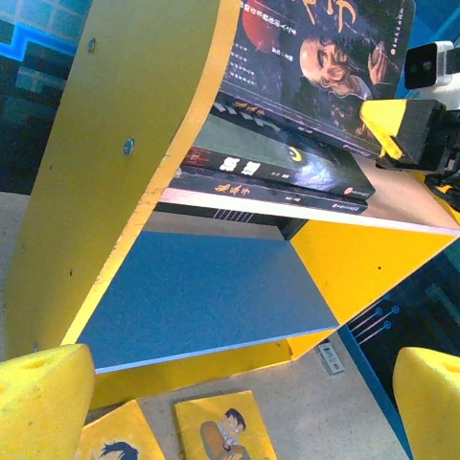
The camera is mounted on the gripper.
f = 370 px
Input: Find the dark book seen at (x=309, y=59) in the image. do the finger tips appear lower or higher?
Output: lower
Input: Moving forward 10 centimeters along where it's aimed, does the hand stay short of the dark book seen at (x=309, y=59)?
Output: yes
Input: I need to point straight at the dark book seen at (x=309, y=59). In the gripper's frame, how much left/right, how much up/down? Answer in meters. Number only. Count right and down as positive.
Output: (0.052, -0.059)
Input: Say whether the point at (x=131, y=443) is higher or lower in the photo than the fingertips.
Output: lower
